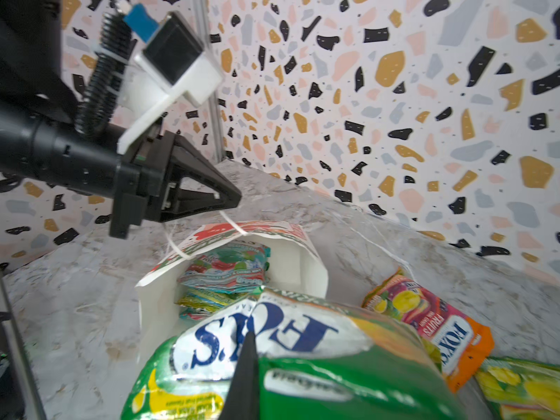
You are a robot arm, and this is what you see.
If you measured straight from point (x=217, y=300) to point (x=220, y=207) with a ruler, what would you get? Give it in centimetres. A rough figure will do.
About 19 cm

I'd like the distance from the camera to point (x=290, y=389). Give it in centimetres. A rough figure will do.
About 6 cm

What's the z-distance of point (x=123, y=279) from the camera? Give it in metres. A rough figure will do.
About 0.48 m

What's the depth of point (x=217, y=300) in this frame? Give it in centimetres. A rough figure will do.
About 36 cm

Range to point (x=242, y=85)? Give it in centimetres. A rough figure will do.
About 77 cm

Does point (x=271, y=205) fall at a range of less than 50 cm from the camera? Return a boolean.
False

